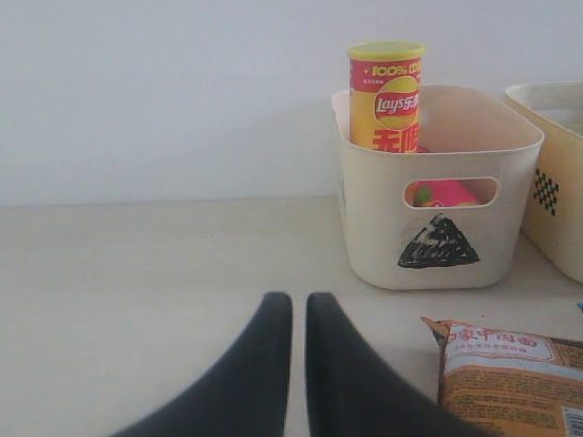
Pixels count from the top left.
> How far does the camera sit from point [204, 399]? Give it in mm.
Roughly 72 mm.
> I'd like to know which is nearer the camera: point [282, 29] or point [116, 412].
point [116, 412]
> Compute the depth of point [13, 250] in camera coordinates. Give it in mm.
Point [13, 250] sits about 608 mm away.
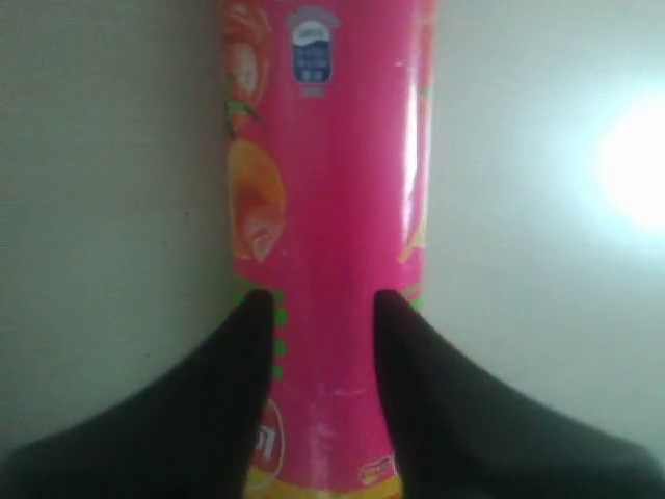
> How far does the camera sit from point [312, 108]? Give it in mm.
Roughly 128 mm.
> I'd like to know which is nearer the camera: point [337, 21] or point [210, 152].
point [337, 21]
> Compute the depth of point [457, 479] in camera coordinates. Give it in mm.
Point [457, 479] sits about 82 mm away.
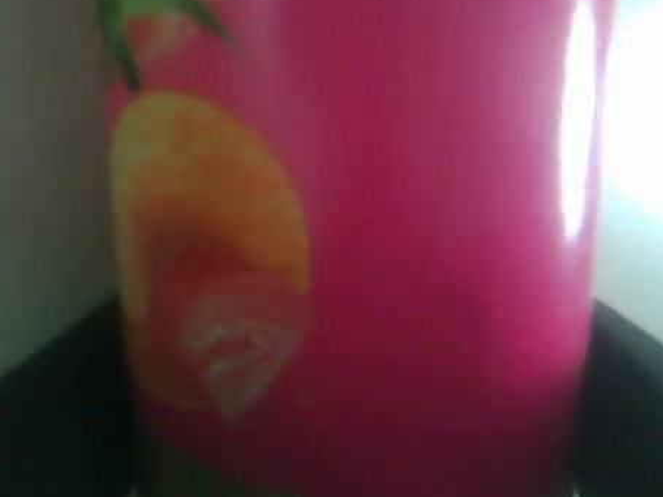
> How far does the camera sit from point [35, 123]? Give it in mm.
Roughly 110 mm.
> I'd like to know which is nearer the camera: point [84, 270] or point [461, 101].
point [461, 101]
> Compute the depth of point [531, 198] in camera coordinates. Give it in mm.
Point [531, 198] sits about 83 mm away.
